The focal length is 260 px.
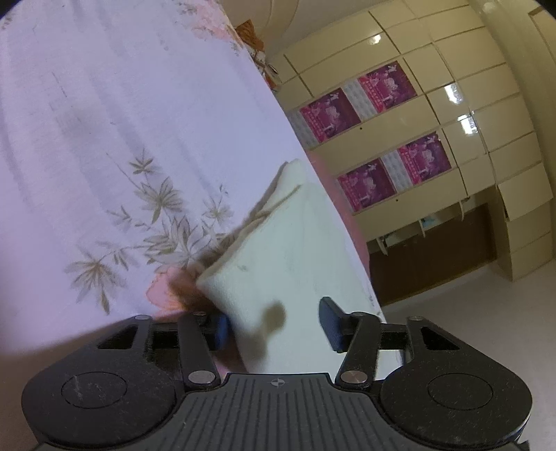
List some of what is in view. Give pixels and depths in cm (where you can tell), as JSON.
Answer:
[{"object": "folded white garment", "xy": [295, 257]}, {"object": "lilac floral bedsheet", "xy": [104, 139]}, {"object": "cream wardrobe", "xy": [452, 139], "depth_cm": 187.6}]

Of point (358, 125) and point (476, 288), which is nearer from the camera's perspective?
point (358, 125)

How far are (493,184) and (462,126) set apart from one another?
66.6 centimetres

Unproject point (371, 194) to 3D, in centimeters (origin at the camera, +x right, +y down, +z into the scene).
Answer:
(90.5, -44.1, 236.7)

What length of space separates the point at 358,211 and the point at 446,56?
184.6 centimetres

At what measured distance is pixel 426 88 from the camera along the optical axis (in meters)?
1.772

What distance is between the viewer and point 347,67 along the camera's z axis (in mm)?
1926

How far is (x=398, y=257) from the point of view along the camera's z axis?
299.6 cm

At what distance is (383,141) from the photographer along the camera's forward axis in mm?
2123

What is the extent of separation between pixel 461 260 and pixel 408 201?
4.418ft

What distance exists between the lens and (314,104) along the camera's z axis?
7.113 ft

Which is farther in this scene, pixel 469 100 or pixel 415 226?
pixel 415 226

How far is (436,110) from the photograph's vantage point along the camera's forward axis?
1821mm

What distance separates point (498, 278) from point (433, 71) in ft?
8.250

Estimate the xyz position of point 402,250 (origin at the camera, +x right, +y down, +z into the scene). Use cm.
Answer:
(153.8, 13.6, 294.6)

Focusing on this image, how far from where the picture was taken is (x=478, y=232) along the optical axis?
2.510 m

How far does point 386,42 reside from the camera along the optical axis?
1.699 meters
